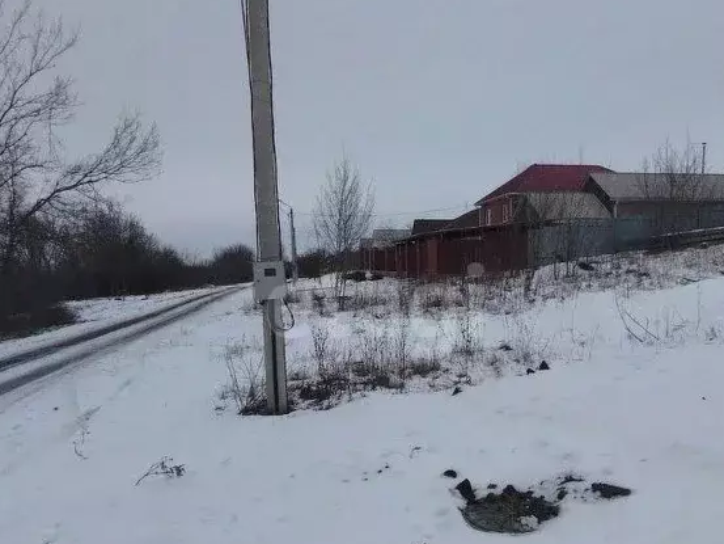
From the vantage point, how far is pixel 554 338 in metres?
8.52

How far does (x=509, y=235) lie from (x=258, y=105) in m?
19.3

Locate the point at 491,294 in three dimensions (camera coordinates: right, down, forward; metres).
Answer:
(3.51, 0.64, 15.27)

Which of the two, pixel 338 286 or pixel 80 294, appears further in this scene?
pixel 80 294

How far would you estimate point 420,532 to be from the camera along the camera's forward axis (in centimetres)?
333

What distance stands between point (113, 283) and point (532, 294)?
49.5 metres

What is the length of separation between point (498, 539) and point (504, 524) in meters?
0.16

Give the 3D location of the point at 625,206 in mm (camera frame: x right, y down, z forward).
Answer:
(18641, -4505, 40342)

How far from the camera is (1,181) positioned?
69.0 ft

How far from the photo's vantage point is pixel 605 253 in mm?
24635

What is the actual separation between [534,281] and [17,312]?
1907cm

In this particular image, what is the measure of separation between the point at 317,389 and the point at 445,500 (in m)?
3.09

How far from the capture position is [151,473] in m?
4.52

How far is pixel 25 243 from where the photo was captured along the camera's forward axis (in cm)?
2247

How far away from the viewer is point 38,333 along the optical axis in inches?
763

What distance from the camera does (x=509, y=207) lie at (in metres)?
35.6

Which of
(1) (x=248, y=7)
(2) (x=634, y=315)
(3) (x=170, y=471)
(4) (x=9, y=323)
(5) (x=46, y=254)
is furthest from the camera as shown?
(5) (x=46, y=254)

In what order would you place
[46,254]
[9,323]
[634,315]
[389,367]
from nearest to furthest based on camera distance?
[389,367], [634,315], [9,323], [46,254]

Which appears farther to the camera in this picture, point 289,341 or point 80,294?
point 80,294

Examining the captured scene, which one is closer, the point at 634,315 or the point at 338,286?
the point at 634,315

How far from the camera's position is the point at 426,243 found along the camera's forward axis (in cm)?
2807

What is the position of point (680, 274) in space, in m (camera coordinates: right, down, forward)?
(8.60, 0.11, 15.24)

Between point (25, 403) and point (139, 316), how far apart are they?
16331 mm
